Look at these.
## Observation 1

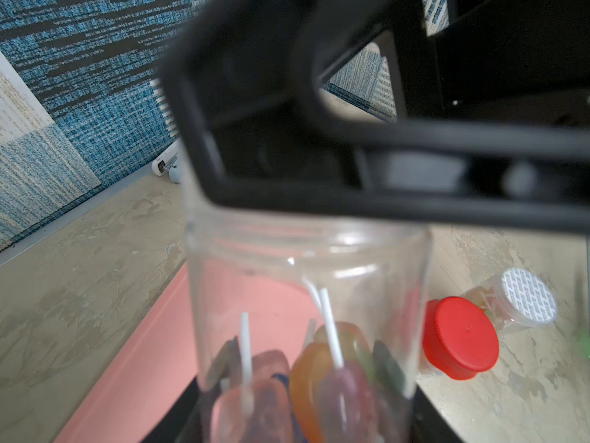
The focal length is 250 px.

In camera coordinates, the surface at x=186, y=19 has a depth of 0.40 m.
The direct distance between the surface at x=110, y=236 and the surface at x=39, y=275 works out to 0.08 m.
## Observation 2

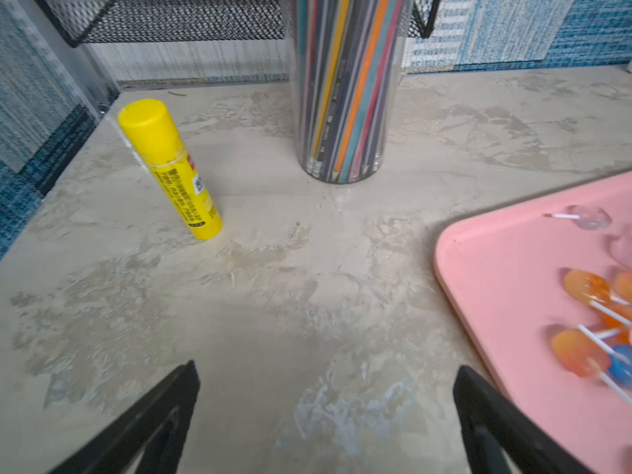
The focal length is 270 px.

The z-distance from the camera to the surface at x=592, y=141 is 0.25 m.
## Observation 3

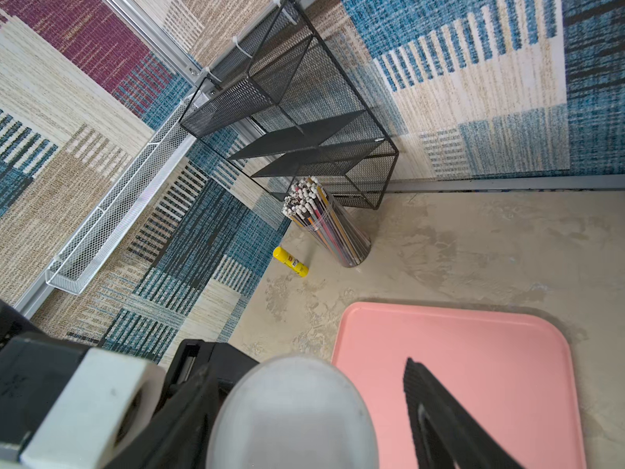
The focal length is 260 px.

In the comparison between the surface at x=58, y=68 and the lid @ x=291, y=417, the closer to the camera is the lid @ x=291, y=417.
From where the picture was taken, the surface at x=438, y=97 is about 0.41 m away.
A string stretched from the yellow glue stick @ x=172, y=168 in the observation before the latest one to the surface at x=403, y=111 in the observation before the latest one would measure 0.25 m.
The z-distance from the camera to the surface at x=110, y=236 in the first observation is 0.37 m.
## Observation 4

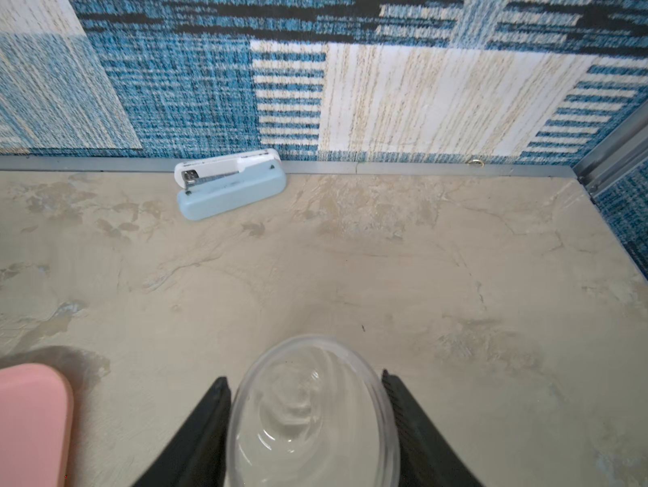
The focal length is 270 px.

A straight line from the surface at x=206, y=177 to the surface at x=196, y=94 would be 0.09 m long.
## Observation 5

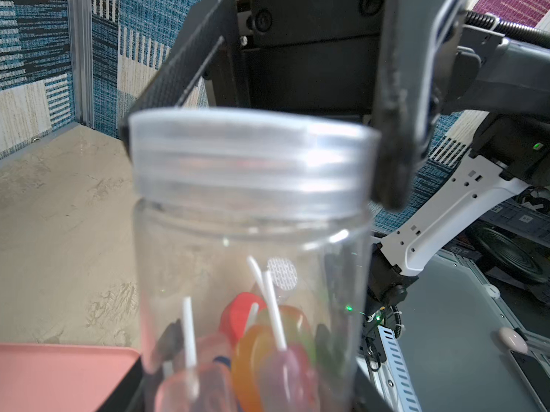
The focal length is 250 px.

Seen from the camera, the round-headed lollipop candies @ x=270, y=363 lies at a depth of 0.06 m.
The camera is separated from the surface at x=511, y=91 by 0.22 m.
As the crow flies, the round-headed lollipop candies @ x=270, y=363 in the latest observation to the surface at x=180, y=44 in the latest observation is 0.09 m.
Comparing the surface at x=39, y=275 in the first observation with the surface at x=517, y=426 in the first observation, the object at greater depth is the surface at x=39, y=275 in the first observation.
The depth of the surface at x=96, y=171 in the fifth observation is 0.51 m.
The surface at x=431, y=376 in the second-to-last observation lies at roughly 0.22 m from the camera.
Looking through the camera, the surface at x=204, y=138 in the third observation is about 0.68 m away.
